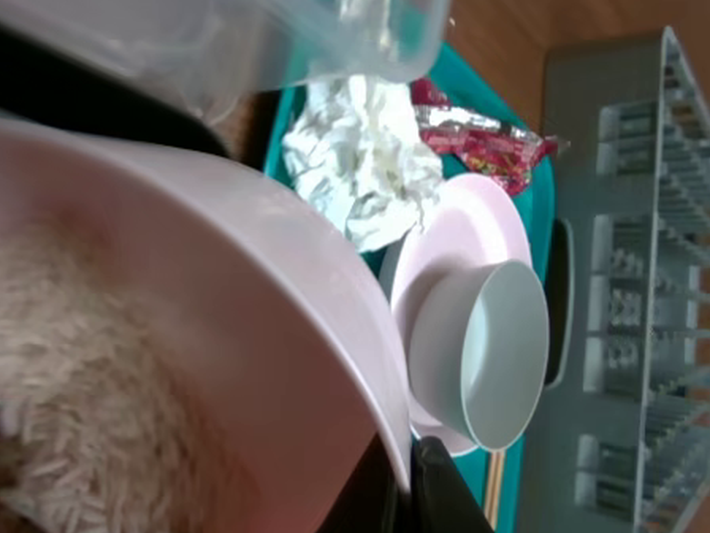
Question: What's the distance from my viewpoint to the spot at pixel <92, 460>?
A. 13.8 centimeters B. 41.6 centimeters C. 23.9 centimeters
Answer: A

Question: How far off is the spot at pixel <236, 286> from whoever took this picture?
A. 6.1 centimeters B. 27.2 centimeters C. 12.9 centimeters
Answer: C

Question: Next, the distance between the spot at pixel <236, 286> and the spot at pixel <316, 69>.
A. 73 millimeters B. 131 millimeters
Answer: A

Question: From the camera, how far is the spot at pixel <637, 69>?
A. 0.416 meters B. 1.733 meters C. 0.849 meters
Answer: A

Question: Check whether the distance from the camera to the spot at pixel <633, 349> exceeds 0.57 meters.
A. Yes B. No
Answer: B

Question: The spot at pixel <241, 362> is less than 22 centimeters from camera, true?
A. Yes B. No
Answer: A

